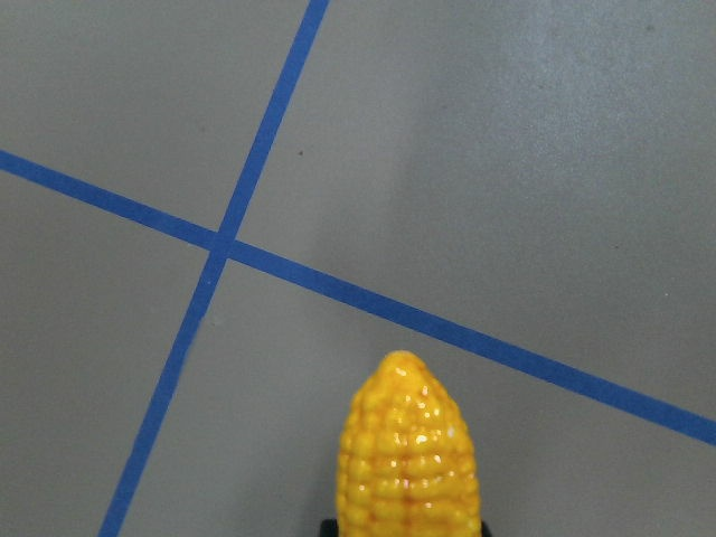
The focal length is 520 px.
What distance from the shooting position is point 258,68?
26.5 cm

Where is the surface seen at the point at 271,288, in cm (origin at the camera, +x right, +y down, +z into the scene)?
(-4.3, 1.1, 25.6)

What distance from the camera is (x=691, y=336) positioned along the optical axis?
0.227 meters

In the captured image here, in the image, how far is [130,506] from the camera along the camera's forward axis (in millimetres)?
259

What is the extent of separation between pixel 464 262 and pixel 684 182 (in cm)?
10.4

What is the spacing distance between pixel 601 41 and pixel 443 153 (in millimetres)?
89

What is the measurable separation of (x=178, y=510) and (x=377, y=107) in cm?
22.2

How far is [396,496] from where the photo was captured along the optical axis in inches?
5.72

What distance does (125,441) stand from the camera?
0.858 ft

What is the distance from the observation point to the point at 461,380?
9.45 inches

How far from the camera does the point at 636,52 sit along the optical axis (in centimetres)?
23.9

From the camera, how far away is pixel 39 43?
285 mm

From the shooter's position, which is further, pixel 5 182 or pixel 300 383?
pixel 5 182

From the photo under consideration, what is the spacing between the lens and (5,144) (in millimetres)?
283

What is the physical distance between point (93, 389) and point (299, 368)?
11.0cm

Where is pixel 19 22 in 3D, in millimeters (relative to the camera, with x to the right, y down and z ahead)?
(-190, -137, 288)

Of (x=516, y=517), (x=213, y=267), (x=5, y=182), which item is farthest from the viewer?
(x=5, y=182)

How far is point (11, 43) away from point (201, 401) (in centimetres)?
22.7

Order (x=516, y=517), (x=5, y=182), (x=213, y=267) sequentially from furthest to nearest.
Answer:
(x=5, y=182) → (x=213, y=267) → (x=516, y=517)

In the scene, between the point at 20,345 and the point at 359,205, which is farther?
the point at 20,345

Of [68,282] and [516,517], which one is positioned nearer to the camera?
[516,517]

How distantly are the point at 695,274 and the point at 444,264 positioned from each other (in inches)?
4.34

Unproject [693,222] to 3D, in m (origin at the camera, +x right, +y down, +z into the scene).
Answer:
(0.150, -0.020, 0.231)
